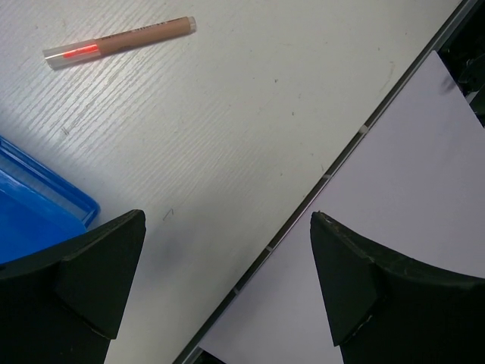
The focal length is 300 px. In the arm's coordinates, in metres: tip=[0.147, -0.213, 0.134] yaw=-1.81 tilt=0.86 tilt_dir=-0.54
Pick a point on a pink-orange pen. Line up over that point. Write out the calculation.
Pink-orange pen: pixel (122, 43)
Going straight down, the gripper lands at: (187, 193)
Gap right in the image ≈ -0.052 m
Gap up in the image ≈ 0.123 m
Image right, in the arm's axes = (cos(yaw), sin(yaw)) = (cos(-1.81), sin(-1.81)) = (-0.237, -0.972)
Image up, in the arm's axes = (-sin(yaw), cos(yaw)) = (0.972, -0.237)
Move = gap right × image right + gap up × image up = -0.052 × (-0.237, -0.972) + 0.123 × (0.972, -0.237) = (0.132, 0.021) m
Target = tip + move = (0.147, -0.213) + (0.132, 0.021) = (0.279, -0.192) m
Length of the move = √(0.132² + 0.021²) = 0.134 m
Already lined up (within 0.02 m)? 0.134 ≥ 0.02, so no
